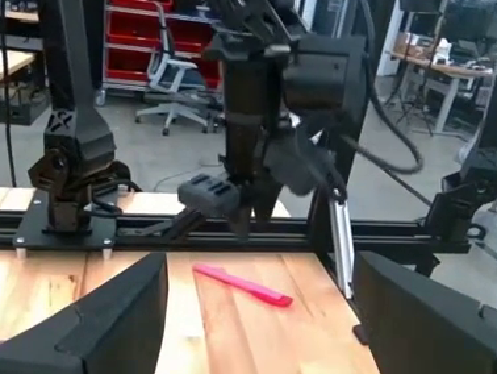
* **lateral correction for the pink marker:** right
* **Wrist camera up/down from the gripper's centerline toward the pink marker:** down
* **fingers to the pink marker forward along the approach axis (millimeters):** 359
